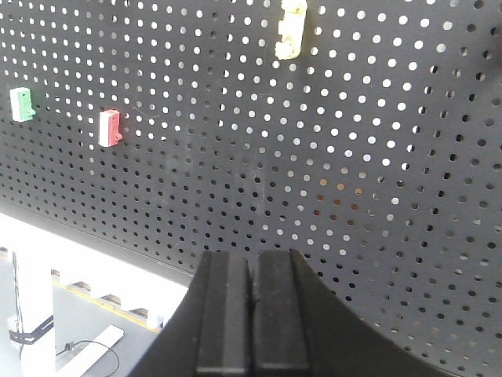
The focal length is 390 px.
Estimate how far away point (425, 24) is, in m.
0.288
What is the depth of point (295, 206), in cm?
37.4
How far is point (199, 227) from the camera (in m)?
0.426
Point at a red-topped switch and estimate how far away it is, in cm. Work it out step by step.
Pixel: (108, 128)
Edge pixels: (110, 109), (110, 146)
Size in pixels = 146 - 109 = 37 px
Physical size ≈ 4.0 cm
Depth = focal length × physical size / size in pixels = 390 × 4.0 / 37 = 42.2 cm
